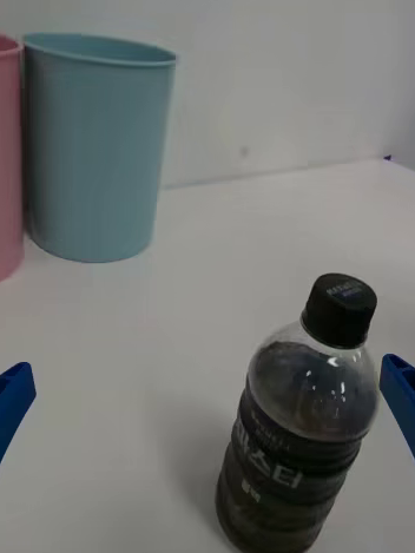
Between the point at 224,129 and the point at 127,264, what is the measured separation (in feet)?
1.031

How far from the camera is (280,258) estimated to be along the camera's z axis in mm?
594

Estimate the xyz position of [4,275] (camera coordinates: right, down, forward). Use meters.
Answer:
(-0.207, -0.002, 0.474)

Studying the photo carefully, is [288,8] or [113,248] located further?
[288,8]

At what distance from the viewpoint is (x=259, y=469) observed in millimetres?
250

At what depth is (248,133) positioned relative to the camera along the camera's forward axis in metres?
0.758

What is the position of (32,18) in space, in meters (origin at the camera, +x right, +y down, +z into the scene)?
(-0.194, -0.285, 0.490)

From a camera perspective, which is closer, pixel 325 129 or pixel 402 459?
pixel 402 459

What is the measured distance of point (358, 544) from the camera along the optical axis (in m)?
0.307

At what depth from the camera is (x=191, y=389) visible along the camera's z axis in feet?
1.282

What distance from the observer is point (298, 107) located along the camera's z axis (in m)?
0.790

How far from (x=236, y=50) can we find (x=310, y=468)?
0.601 metres

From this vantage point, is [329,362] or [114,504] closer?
[329,362]

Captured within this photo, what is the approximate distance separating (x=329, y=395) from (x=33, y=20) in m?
0.502

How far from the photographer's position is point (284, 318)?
0.488 m

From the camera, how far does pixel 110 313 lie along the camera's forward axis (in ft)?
1.503

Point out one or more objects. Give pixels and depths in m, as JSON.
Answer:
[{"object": "black cap", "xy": [340, 307], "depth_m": 0.203}]

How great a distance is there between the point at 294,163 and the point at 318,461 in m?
0.709
